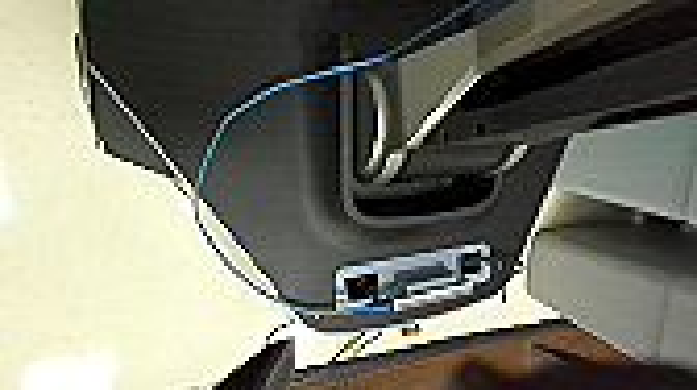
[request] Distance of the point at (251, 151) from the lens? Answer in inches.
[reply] 14.8 in.
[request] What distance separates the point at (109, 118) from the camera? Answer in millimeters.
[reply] 355 mm.
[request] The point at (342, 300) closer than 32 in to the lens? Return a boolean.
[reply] True
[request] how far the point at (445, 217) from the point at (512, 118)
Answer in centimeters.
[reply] 21.3 cm.
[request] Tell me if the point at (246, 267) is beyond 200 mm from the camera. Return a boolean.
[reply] True
